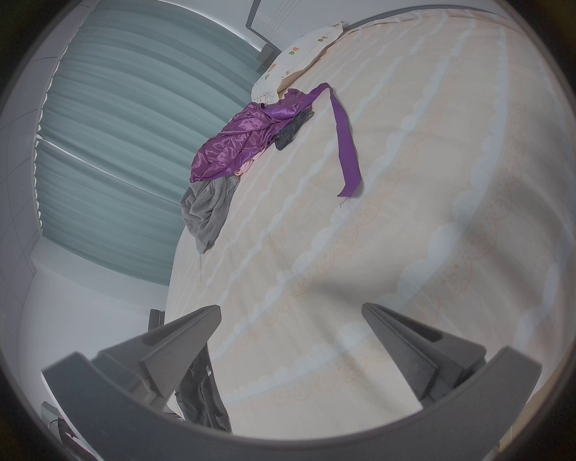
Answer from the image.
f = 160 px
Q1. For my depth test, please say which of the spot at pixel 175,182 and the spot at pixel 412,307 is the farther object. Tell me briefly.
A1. the spot at pixel 175,182

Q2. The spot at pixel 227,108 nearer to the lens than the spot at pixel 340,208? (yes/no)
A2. no

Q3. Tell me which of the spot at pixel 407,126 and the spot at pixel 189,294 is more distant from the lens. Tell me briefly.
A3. Looks like the spot at pixel 189,294.

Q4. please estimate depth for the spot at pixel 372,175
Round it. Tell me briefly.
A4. 12 cm or so.

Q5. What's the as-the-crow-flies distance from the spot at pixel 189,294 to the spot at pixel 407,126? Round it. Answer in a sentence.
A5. I'd say 62 cm.

